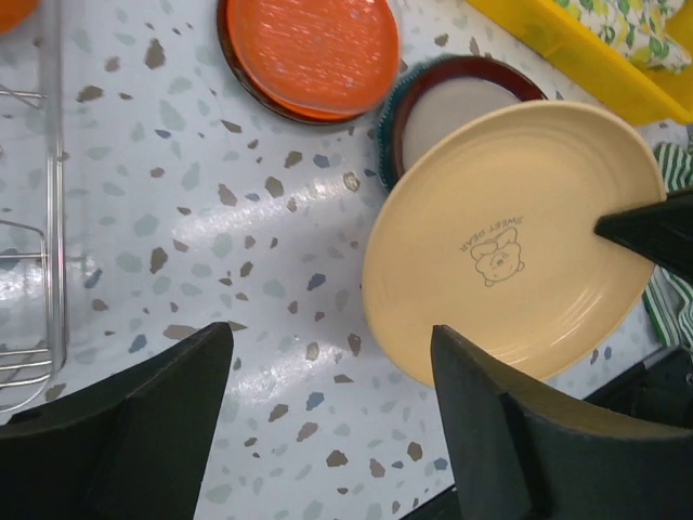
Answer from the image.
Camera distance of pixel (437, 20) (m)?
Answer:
Estimated at 0.429m.
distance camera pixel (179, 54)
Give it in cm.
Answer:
Roughly 33.9cm.
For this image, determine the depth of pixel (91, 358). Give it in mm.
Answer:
Approximately 307mm.
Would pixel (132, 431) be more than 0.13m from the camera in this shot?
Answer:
nope
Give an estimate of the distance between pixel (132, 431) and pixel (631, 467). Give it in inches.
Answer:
That's roughly 3.1in.
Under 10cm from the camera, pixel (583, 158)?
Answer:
nope
